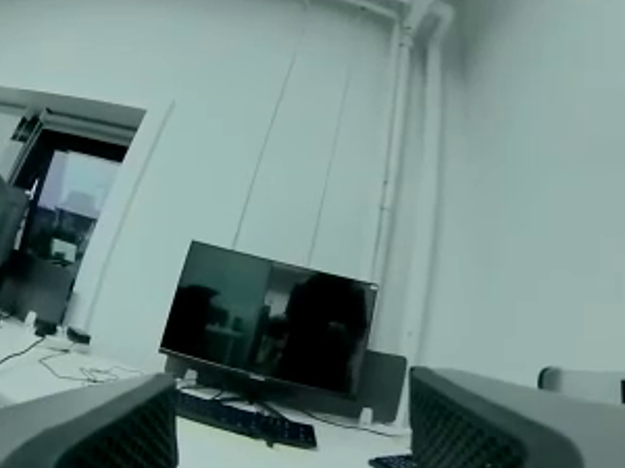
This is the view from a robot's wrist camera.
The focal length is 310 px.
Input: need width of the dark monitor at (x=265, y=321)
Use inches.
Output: It's about 14.2 inches across.
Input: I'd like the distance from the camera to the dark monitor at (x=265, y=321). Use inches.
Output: The depth is 36.2 inches.
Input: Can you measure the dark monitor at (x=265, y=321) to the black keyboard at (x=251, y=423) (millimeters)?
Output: Around 299 millimeters, point to point.
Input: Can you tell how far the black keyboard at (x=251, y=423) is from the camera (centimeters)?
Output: Looks like 70.2 centimeters.
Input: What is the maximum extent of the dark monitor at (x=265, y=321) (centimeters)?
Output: Looks like 59.4 centimeters.
